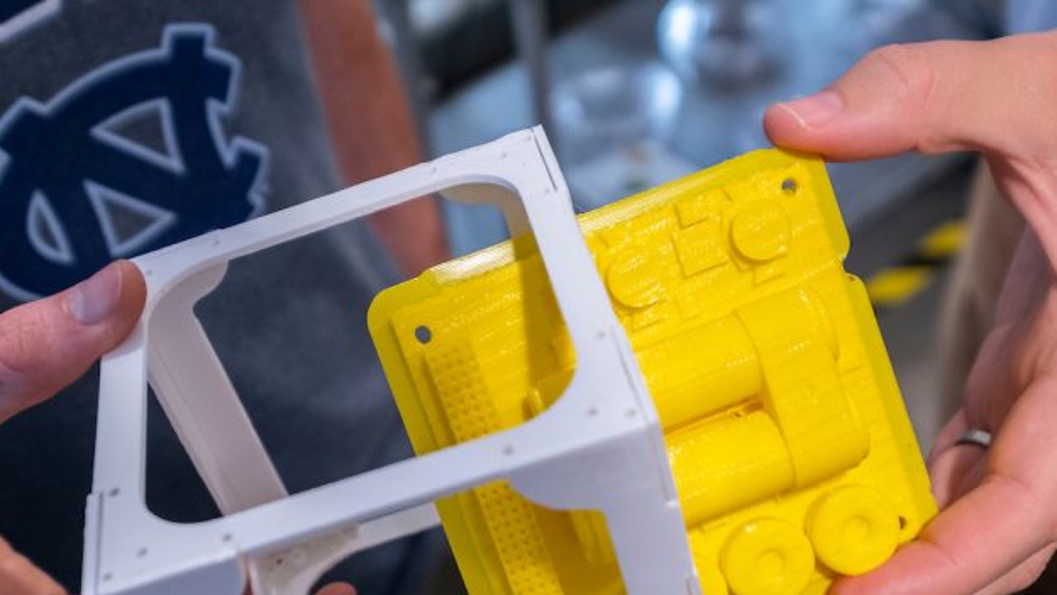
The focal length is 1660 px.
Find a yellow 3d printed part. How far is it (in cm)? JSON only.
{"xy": [710, 385], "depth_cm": 32.0}
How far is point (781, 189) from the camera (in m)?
0.329
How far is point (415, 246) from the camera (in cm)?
46.5
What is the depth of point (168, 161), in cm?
36.9
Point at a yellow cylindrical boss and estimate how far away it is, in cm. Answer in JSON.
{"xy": [702, 372], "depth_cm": 31.9}
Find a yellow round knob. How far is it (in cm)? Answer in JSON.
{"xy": [854, 529], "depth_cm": 33.0}
